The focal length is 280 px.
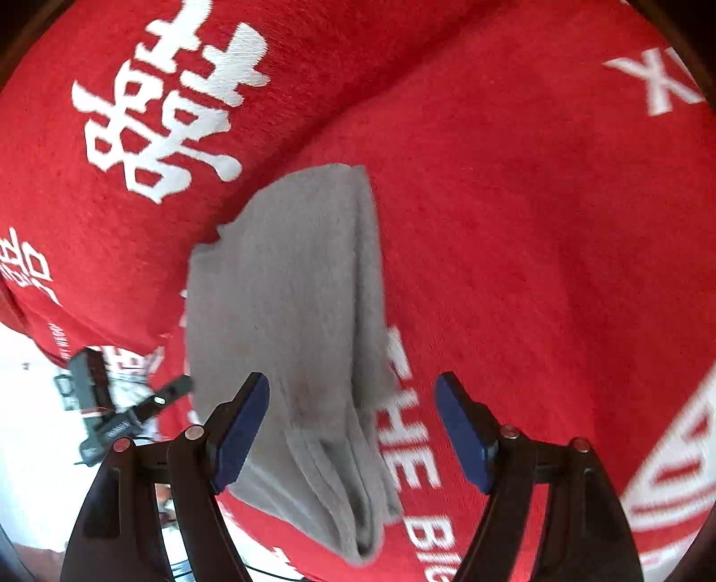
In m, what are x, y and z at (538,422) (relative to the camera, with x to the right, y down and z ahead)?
(0.104, 0.066, 0.118)

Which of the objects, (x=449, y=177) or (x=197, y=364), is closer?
(x=449, y=177)

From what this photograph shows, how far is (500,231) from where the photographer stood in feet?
0.462

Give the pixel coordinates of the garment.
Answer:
[291, 291]

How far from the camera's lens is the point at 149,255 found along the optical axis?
29.0 cm

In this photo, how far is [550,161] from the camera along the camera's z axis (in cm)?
11.3

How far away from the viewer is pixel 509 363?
132 mm

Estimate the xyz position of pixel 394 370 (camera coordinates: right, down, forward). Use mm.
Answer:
(27, 42, 172)

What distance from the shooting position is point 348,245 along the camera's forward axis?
0.175m

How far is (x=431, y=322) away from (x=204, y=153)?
0.775 feet

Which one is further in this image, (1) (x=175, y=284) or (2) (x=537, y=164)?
(1) (x=175, y=284)

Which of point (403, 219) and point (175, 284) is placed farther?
point (175, 284)

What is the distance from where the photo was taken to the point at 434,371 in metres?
0.155

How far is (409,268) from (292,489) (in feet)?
0.579

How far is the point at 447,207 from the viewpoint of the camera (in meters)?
0.159

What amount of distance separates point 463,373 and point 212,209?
0.965 ft

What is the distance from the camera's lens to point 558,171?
11.1cm

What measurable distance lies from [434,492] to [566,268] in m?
0.158
